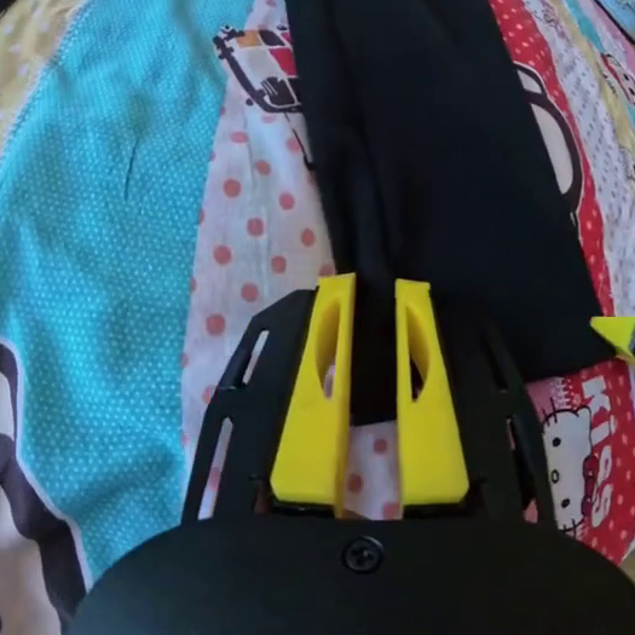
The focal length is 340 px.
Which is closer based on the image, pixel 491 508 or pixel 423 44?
pixel 491 508

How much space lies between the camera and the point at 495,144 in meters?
0.185

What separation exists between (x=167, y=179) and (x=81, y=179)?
0.041 metres

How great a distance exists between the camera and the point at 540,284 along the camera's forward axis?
0.595 ft

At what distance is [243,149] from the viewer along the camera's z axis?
0.487 ft

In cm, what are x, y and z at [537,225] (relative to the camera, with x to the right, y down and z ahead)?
(14.2, -5.9, 18.6)

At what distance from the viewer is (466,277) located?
6.62 inches

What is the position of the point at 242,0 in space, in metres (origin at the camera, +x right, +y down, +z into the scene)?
(-0.060, -0.203, 0.163)

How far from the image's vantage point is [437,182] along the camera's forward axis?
171mm

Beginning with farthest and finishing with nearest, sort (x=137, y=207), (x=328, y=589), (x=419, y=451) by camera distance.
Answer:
(x=137, y=207) → (x=419, y=451) → (x=328, y=589)

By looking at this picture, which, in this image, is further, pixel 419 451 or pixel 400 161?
pixel 400 161

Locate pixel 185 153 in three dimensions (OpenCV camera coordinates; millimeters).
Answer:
(-63, -73, 142)

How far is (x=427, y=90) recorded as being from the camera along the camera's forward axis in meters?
0.178

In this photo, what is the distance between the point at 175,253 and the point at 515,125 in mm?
236

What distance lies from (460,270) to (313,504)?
0.468 ft

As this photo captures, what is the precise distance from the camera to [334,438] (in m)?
0.074

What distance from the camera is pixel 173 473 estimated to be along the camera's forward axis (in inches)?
4.74

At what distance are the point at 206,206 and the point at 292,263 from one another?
0.149ft

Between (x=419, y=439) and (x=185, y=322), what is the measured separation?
3.90 inches

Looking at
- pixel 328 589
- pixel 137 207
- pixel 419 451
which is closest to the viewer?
pixel 328 589

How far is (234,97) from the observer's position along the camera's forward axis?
0.152 metres

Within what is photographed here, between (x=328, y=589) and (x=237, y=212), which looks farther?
(x=237, y=212)
